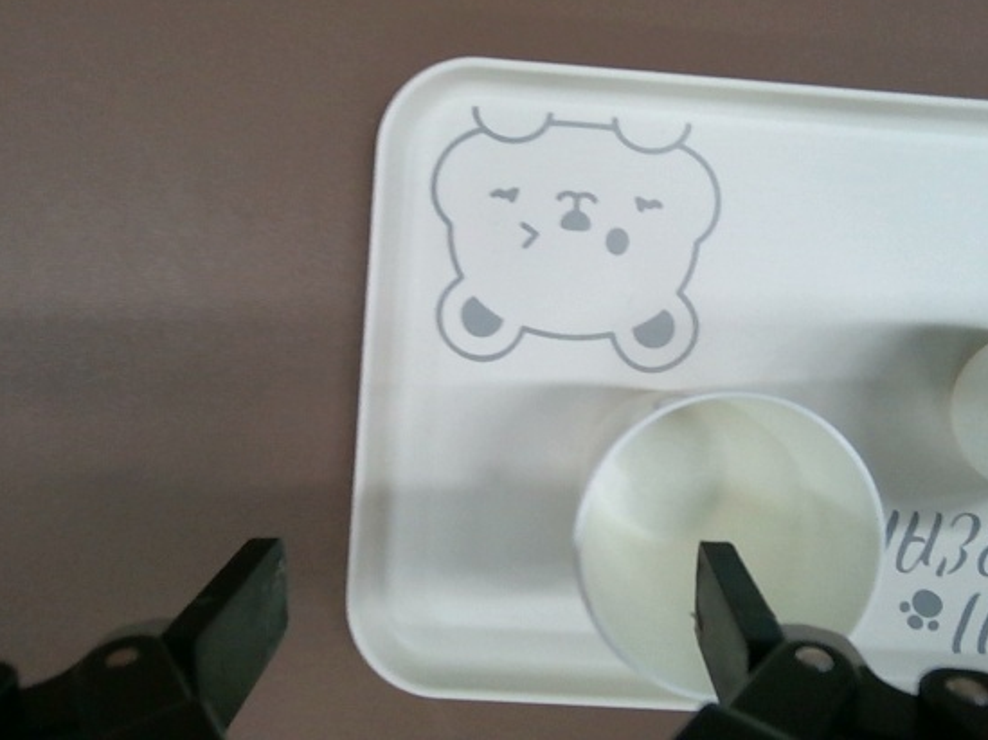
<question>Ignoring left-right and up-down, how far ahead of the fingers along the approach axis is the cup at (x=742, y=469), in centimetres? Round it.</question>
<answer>roughly 9 cm</answer>
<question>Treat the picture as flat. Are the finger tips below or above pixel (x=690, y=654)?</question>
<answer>above</answer>
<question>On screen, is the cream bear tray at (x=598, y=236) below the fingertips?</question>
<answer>no</answer>
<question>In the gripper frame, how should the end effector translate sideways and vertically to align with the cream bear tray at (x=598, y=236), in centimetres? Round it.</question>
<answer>3 cm to the right, 8 cm up</answer>
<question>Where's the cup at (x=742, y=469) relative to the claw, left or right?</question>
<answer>right</answer>
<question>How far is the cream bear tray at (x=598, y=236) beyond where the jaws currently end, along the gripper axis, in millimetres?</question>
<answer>roughly 94 mm</answer>
